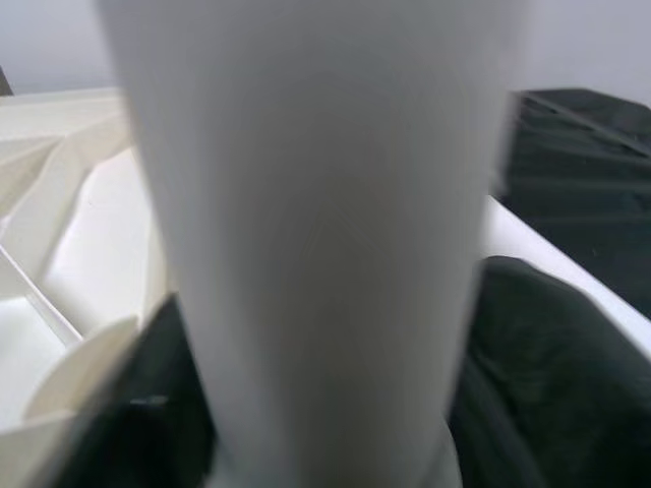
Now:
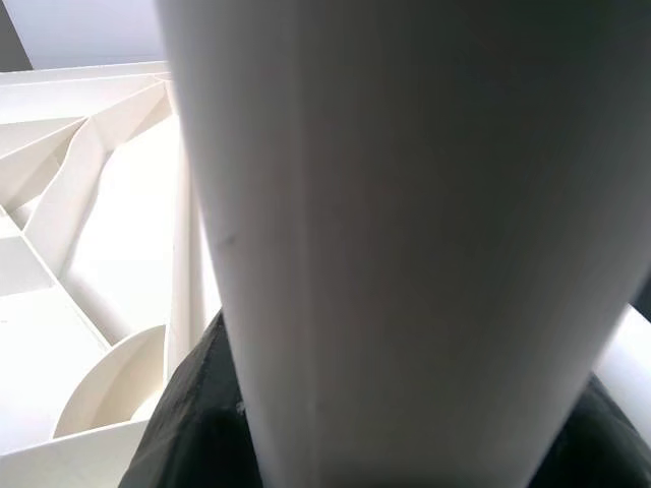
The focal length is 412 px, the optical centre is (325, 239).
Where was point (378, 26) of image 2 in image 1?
out of view
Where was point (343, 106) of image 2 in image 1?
out of view
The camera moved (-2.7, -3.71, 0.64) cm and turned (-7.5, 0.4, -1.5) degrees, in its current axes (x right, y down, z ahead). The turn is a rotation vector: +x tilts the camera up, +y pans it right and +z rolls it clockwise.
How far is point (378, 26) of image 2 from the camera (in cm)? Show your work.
In image 1: out of view, so can't triangulate
Depth ~ 4.1 cm
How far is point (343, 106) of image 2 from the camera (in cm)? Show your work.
In image 1: out of view, so can't triangulate
Depth ~ 4.4 cm
